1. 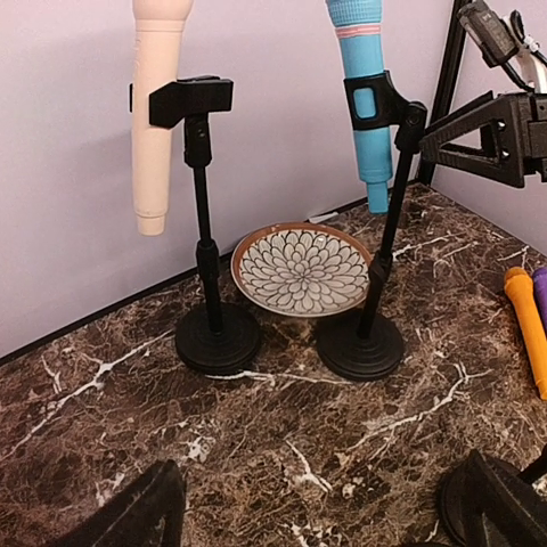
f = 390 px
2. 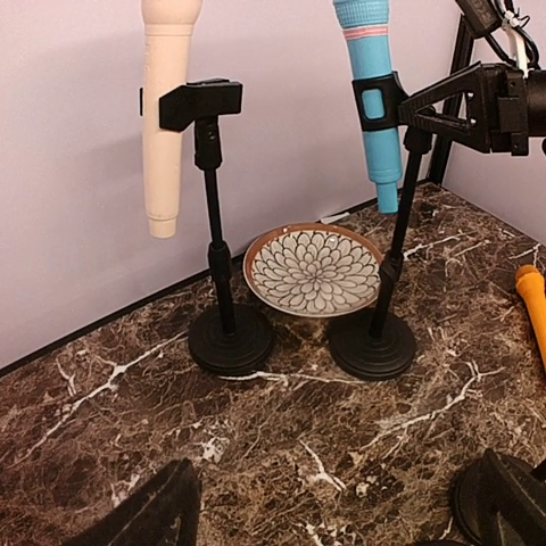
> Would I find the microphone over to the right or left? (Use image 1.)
left
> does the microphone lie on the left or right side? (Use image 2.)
left
